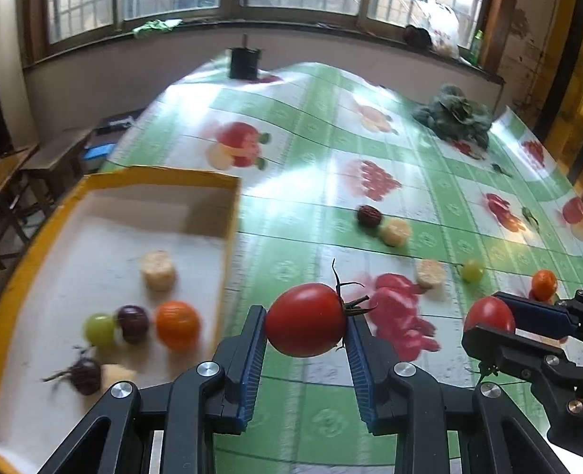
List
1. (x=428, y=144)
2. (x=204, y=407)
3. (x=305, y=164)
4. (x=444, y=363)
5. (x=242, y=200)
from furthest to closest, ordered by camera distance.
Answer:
(x=428, y=144) > (x=305, y=164) > (x=242, y=200) > (x=444, y=363) > (x=204, y=407)

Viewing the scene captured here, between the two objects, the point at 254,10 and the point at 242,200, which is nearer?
the point at 242,200

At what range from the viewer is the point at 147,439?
6.1 centimetres

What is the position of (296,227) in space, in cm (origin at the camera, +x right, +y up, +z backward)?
(0.5, 0.9, -29.2)

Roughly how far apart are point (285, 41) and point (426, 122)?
89.4cm

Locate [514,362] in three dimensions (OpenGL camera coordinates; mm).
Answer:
(95, -54, -89)

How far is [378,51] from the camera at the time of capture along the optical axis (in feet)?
3.54

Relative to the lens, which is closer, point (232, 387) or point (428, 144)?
point (232, 387)

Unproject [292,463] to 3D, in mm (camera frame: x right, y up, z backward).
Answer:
(-1, -142, -144)

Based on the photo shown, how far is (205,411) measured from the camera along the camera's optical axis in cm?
6.5

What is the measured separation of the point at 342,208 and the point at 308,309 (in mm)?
229

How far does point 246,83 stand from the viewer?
1.446ft

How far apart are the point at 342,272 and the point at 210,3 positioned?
4.995ft

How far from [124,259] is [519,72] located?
5.809 ft

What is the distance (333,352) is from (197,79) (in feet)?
1.55

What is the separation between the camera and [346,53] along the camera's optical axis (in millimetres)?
1104

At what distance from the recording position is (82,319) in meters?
0.19

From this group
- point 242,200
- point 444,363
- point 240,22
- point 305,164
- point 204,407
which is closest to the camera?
point 204,407

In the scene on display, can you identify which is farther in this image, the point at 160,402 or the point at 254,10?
the point at 254,10

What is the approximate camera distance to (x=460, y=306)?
237mm

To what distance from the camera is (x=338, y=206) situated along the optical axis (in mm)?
320

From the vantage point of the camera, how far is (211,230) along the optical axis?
0.28 meters

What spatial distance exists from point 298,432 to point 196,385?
12.8 centimetres
